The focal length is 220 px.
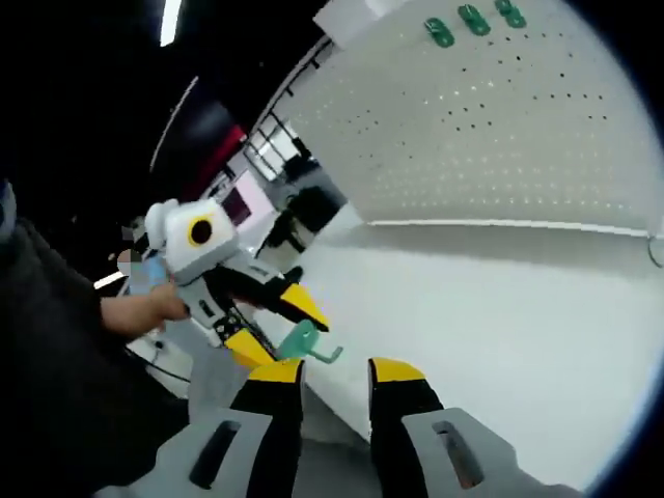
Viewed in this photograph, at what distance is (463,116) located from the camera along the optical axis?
8.38 inches

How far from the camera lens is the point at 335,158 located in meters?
0.457

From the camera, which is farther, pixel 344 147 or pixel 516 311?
pixel 344 147

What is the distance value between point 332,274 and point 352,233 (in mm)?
146

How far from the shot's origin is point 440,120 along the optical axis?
24.2cm

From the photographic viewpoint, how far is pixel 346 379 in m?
0.292

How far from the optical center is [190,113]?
1.811 feet

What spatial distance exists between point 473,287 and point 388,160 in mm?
264

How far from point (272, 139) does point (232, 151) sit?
508.9 cm

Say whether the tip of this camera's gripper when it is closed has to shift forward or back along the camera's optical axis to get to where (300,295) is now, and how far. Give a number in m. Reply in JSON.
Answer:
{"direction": "forward", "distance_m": 0.050}

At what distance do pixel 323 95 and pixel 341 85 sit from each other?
52 mm

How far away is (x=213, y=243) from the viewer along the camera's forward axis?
0.184m

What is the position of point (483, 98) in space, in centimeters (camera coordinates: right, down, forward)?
(18.3, -19.7, 17.0)

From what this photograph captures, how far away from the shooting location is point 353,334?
0.351 m

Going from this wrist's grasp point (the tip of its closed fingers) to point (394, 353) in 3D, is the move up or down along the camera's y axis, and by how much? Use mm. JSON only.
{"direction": "down", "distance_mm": 78}

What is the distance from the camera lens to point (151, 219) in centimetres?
14.9

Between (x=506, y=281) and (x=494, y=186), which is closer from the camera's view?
(x=506, y=281)

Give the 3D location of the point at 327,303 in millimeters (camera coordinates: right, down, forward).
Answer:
(-18, 98, 456)

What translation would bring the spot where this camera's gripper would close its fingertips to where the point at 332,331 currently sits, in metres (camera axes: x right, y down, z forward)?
(-0.017, 0.080, 0.258)

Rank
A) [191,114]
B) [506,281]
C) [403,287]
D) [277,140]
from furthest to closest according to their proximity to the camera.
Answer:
[277,140] → [191,114] → [403,287] → [506,281]

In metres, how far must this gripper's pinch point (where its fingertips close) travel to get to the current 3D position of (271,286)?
0.093

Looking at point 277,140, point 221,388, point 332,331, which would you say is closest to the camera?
point 221,388

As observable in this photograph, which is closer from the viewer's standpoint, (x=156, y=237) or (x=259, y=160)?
(x=156, y=237)

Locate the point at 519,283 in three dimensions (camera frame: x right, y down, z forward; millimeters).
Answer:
(244, 35, 216)

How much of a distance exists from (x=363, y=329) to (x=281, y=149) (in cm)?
555.3

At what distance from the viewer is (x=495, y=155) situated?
22.1 centimetres

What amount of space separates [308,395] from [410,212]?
406mm
